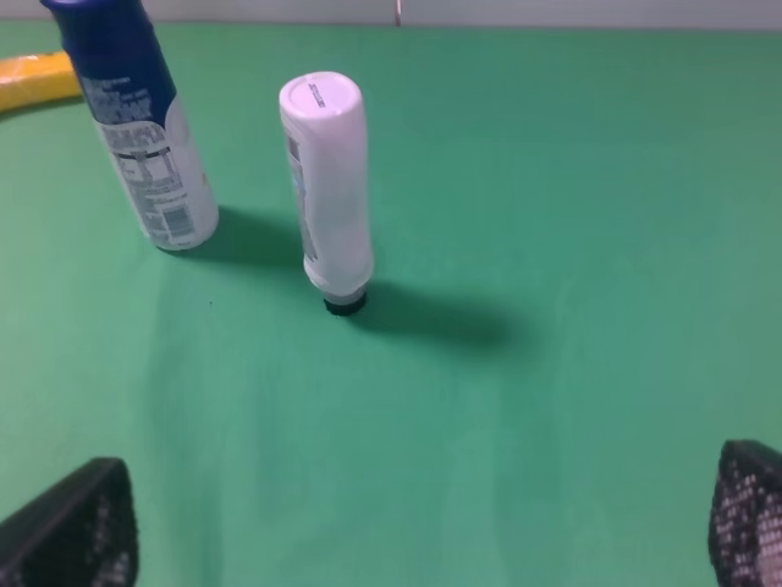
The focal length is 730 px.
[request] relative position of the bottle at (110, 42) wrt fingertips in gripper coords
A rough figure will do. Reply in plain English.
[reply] The fingertips need to go 133 millimeters left, 53 millimeters up and 269 millimeters forward.
